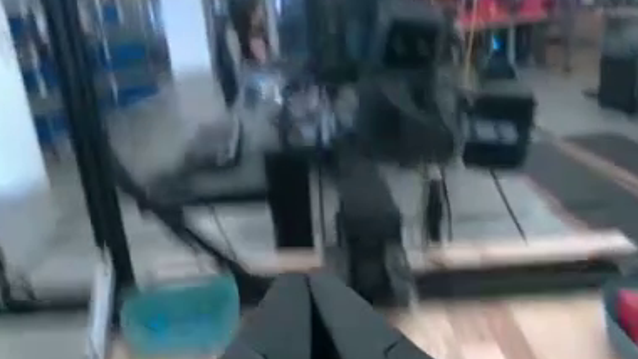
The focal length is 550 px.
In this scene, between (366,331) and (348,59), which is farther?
(348,59)

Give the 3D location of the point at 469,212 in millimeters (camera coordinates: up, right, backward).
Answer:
(-186, 819, -3154)

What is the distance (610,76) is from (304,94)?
488.7 centimetres

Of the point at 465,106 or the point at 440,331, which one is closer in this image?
the point at 465,106

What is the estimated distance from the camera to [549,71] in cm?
477.2

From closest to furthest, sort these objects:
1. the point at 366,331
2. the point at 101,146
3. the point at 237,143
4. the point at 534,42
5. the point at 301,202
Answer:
1. the point at 366,331
2. the point at 101,146
3. the point at 301,202
4. the point at 237,143
5. the point at 534,42

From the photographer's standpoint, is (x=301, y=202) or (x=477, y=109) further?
(x=301, y=202)

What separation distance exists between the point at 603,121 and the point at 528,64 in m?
0.749

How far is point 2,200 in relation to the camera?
4.198 m

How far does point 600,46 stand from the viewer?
4653 mm

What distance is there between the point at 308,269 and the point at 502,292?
0.295 meters

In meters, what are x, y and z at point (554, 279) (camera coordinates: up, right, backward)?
(-0.140, 0.323, -0.798)

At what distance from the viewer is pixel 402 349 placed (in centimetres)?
7.2

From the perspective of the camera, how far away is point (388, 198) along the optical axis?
743mm

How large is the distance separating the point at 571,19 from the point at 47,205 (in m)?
4.399

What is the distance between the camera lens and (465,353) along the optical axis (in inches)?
26.45

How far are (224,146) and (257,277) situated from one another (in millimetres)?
675

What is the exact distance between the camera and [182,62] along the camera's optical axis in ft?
13.509

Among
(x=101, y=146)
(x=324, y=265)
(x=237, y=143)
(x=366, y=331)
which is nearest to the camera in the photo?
(x=366, y=331)

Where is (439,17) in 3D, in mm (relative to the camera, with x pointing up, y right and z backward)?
(117, 85, -416)

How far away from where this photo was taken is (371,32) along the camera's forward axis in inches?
16.72

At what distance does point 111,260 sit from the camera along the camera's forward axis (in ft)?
2.461

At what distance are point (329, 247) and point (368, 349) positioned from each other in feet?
2.813
